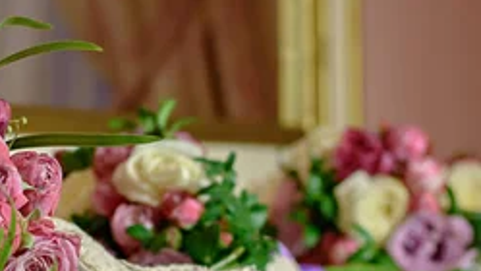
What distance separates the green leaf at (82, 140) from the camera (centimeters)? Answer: About 97.4 centimeters.
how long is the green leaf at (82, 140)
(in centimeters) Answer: That's around 7.4 centimeters.
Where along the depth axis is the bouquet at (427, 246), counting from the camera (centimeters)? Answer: It's 152.7 centimeters away.
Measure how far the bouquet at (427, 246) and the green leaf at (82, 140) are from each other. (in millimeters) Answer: It comes to 613 millimeters.
